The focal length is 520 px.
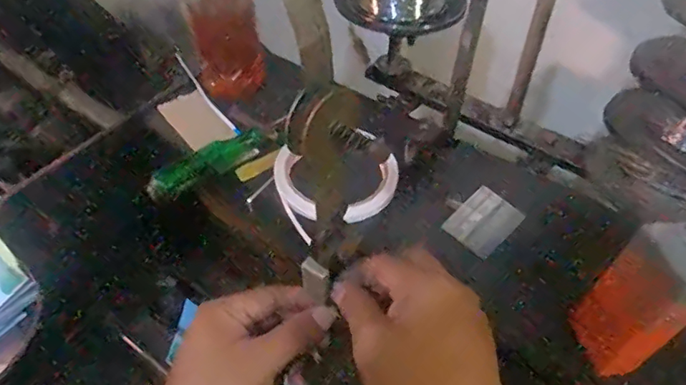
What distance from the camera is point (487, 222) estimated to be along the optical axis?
0.39m

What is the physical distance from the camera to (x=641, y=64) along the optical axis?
39.6 centimetres

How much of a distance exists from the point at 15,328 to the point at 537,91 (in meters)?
0.72

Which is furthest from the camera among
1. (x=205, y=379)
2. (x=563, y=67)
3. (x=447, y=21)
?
(x=563, y=67)

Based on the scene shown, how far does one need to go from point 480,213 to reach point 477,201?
1.3 cm

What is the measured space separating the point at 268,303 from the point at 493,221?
0.581 ft

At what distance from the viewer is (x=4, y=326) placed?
1.711ft

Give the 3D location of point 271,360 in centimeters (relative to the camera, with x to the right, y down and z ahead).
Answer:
(-4.4, 10.3, 31.5)

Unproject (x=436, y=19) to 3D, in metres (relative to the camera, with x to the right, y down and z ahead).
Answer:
(0.087, -0.161, 0.481)

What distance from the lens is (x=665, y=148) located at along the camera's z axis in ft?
1.37

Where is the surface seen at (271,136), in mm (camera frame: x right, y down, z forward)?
(-60, -47, 432)

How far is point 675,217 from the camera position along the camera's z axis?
1.362 feet

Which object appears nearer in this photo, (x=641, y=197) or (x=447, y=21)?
(x=641, y=197)

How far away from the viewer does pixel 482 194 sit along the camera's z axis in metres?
0.41

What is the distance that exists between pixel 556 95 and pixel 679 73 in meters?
0.38

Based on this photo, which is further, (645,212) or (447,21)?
(447,21)

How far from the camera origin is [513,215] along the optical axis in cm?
39.3

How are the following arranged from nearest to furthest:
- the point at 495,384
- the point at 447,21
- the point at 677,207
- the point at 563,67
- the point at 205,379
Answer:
the point at 495,384 < the point at 205,379 < the point at 677,207 < the point at 447,21 < the point at 563,67

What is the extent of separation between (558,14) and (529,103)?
13.0cm

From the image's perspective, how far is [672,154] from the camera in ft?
1.36

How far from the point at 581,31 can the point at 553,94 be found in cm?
9.2

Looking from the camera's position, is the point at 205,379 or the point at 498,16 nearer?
the point at 205,379

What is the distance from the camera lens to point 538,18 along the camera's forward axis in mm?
431
